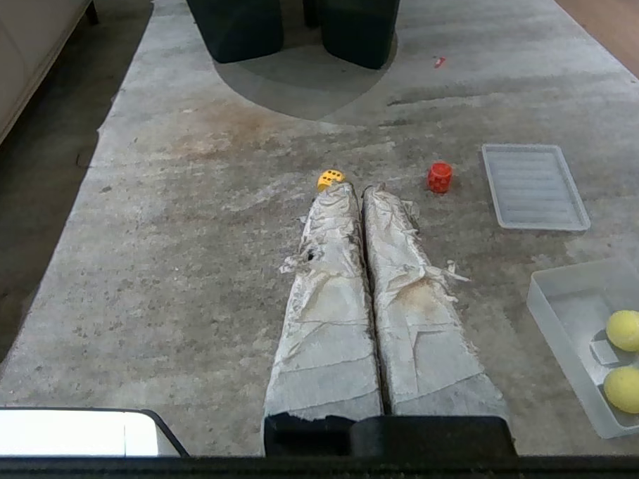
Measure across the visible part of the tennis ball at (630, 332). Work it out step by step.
Real span ≈ 6.5 cm
Endpoints: (630, 310), (630, 351)
Span in the image = 351 - 310 = 41 px
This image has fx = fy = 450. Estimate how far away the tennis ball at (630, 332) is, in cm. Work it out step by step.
Distance = focal length * real span / span in the image = 450 * 6.5 / 41 = 71.3 cm
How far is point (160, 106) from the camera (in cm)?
132.2
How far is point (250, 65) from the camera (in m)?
1.45
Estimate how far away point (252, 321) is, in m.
0.83
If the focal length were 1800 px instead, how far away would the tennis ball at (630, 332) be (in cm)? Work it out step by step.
Distance = focal length * real span / span in the image = 1800 * 6.5 / 41 = 285.4 cm
